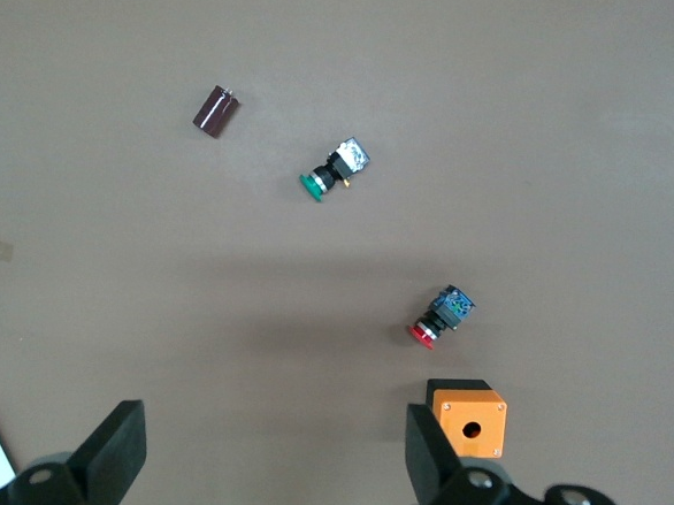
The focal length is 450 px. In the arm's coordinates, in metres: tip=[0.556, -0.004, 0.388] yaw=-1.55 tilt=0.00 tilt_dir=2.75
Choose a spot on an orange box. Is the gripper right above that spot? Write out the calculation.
Orange box: pixel (467, 419)
Where the gripper would land: (297, 262)
Gap right in the picture ≈ 0.195 m
Gap up in the picture ≈ -0.180 m
Picture right, in the arm's axes = (cos(yaw), sin(yaw)) = (cos(-1.55), sin(-1.55)) = (0.021, -1.000)
Picture up, in the arm's axes = (-sin(yaw), cos(yaw)) = (1.000, 0.021)
Move = gap right * picture right + gap up * picture up = 0.195 * (0.021, -1.000) + (-0.180) * (1.000, 0.021) = (-0.176, -0.199) m
Goal = tip + move = (0.556, -0.004) + (-0.176, -0.199) = (0.380, -0.203) m
Length of the move = sqrt((-0.176)^2 + (-0.199)^2) = 0.266 m
Lined up (within 0.02 m)? 0.266 >= 0.02, so no
